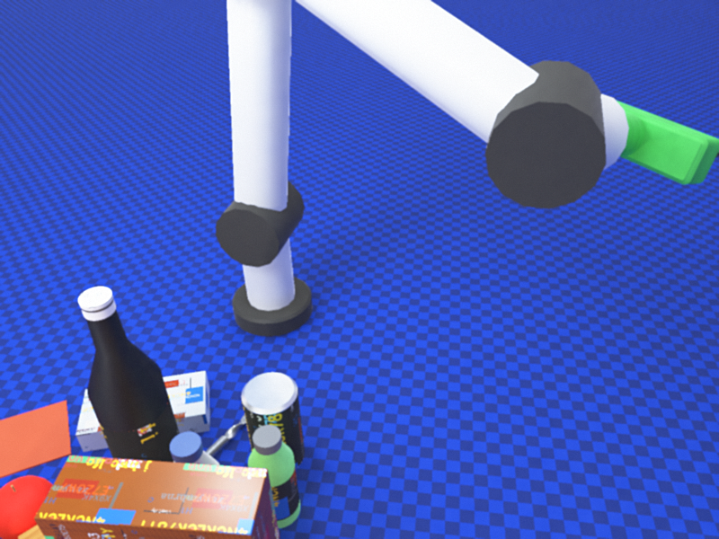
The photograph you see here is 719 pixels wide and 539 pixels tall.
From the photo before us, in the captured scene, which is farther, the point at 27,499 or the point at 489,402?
the point at 489,402

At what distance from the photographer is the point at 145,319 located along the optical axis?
1.03m

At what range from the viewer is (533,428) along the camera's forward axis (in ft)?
2.71

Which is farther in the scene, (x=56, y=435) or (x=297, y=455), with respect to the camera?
(x=56, y=435)

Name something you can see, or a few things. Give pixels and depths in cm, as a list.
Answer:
- bottle (279, 472): 66.5 cm

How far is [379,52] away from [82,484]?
1.543 ft

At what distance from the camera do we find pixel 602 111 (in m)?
0.55

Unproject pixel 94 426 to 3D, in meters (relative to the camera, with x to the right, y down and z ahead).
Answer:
(-0.342, 0.203, 0.802)

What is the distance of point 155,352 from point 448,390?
452 mm

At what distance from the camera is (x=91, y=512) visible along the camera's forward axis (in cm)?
48.1

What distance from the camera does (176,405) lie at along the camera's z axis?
827 mm

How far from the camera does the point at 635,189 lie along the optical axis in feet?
4.40

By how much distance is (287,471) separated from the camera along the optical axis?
67.1 cm

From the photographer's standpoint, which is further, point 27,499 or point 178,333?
point 178,333

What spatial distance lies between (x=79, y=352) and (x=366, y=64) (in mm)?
1450

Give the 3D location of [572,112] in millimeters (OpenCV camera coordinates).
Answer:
(170, -125, 496)

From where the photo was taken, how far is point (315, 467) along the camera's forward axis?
785mm

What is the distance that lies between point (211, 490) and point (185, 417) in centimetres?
33.6
